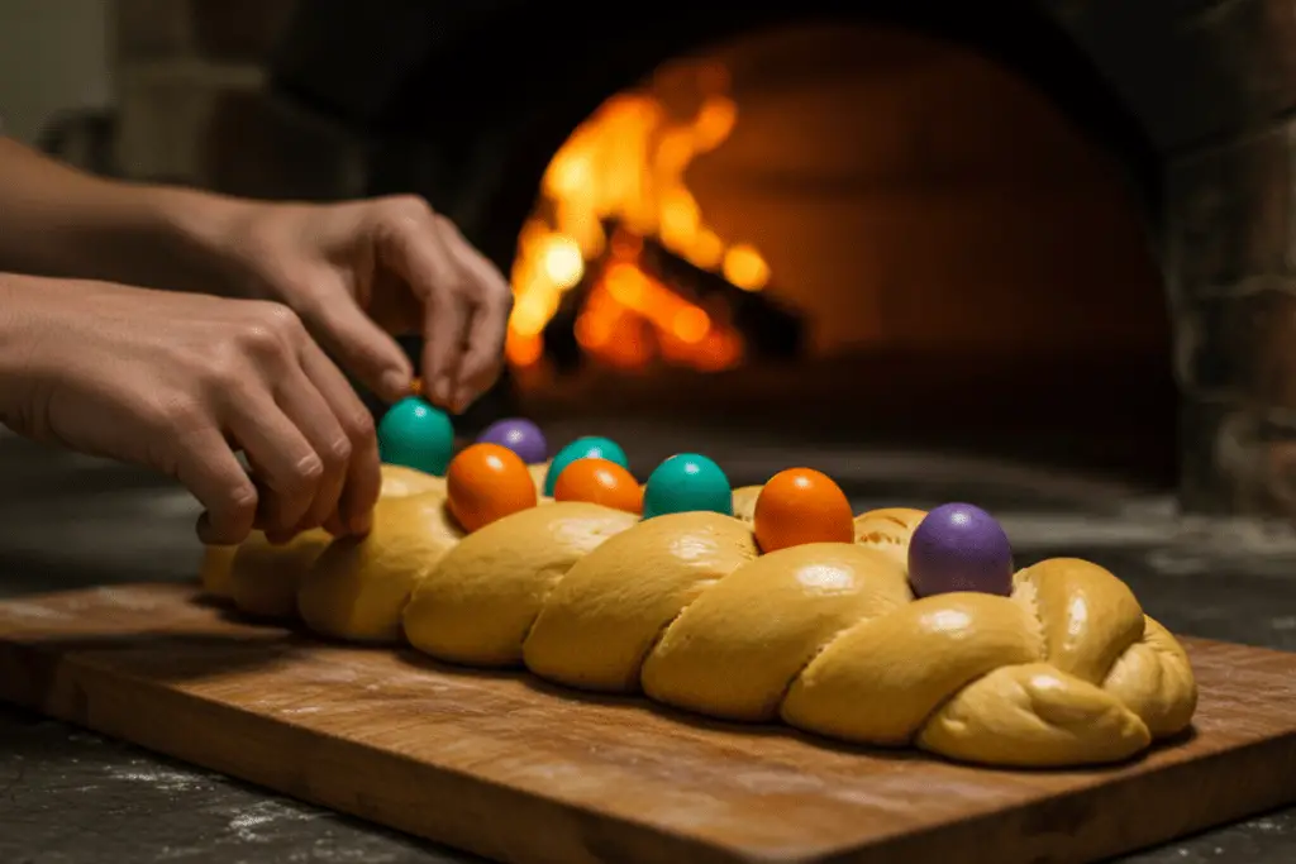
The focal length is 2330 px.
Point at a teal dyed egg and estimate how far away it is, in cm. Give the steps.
Pixel: (687, 487)
Opposite edges: (644, 490), (732, 487)
Size in pixels = sqrt((732 - 644)**2 + (490 - 487)**2) = 88 px
Real size ~ 4.1 cm
Depth = focal length * real size / size in pixels = 2330 * 4.1 / 88 = 108.6 cm
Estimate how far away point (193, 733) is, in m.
1.006
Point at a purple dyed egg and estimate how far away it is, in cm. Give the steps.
Pixel: (959, 553)
Opposite edges: (909, 548), (1011, 557)
Size in pixels = sqrt((1011 - 909)**2 + (557 - 548)**2) = 102 px
Real size ~ 4.3 cm
Depth = focal length * real size / size in pixels = 2330 * 4.3 / 102 = 98.2 cm
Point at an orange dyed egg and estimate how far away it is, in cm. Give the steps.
Pixel: (803, 510)
Opposite edges: (754, 514), (851, 510)
Size in pixels = sqrt((851 - 754)**2 + (514 - 510)**2) = 97 px
Real size ~ 4.2 cm
Depth = focal length * real size / size in pixels = 2330 * 4.2 / 97 = 100.9 cm
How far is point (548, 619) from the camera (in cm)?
103.1
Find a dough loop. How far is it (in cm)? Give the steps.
Pixel: (748, 625)
Opposite edges: (211, 554), (1191, 687)
Size in pixels = sqrt((1191 - 211)**2 + (687 - 554)**2) = 989 px
Real size ~ 41.2 cm
Depth = focal length * real size / size in pixels = 2330 * 41.2 / 989 = 97.1 cm
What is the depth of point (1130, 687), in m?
0.919
